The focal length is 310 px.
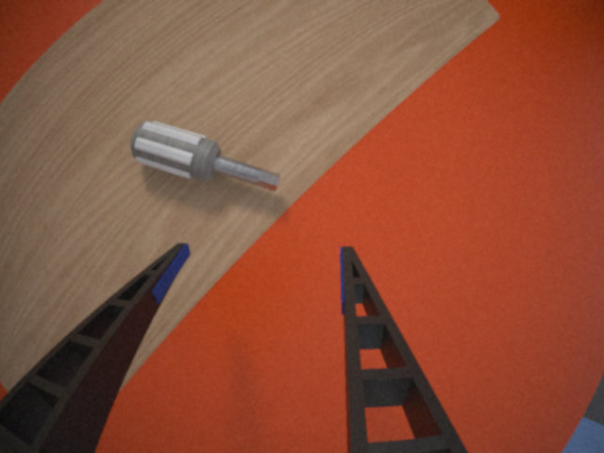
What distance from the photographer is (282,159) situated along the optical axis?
162 millimetres

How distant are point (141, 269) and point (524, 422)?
327mm

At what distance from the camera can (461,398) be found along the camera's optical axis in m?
0.176

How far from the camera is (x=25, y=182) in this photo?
0.449 feet

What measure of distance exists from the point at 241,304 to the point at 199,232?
0.043 meters

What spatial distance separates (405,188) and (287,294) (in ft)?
0.300

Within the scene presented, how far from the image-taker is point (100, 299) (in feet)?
0.471

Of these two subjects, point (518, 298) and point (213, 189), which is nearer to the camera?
point (213, 189)

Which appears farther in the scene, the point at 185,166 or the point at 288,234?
the point at 288,234

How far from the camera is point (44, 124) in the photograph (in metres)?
0.140

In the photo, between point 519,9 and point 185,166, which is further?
point 519,9

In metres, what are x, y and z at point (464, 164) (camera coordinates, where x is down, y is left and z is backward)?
(-0.042, -0.107, -0.181)

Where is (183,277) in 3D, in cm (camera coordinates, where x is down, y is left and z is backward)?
(2.7, 6.2, -15.2)

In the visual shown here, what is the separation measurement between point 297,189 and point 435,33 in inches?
6.34

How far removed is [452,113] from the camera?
18.1cm

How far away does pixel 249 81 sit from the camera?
0.161 m

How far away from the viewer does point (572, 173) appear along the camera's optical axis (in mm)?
203
